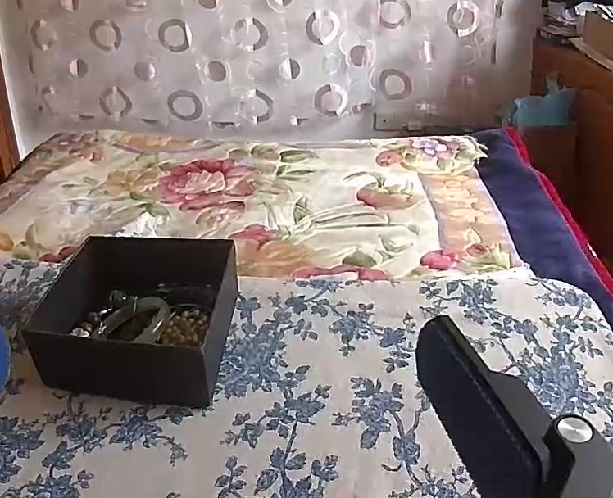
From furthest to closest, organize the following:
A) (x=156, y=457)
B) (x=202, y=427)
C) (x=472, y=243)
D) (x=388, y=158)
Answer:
(x=388, y=158)
(x=472, y=243)
(x=202, y=427)
(x=156, y=457)

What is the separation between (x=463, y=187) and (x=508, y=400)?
48.57 inches

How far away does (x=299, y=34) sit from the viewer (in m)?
2.007

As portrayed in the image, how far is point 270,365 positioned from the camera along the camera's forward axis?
359mm

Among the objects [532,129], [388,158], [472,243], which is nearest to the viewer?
[472,243]

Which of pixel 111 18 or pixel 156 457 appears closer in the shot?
pixel 156 457

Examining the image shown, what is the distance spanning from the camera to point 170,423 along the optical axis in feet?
1.018

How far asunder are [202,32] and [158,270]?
1872mm

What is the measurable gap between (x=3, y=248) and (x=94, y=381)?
77.5cm

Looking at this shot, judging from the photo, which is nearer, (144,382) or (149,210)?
(144,382)

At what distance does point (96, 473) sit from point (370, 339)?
0.216 meters

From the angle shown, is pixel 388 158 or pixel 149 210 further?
pixel 388 158

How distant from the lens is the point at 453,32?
6.446 feet

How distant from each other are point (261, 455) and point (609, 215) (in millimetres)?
1673

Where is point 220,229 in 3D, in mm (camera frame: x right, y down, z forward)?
(-186, -41, 1082)

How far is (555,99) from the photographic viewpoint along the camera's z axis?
5.573ft

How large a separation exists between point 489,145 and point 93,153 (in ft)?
3.875

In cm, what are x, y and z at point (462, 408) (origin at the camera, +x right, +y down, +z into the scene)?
(3.2, 3.2, 9.5)

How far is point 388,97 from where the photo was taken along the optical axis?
214.3cm

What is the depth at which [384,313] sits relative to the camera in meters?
0.407

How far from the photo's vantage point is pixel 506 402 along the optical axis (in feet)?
0.279

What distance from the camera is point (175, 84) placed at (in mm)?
2110

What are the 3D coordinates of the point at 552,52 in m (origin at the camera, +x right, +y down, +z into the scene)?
(1.072, -0.766, 1.832)
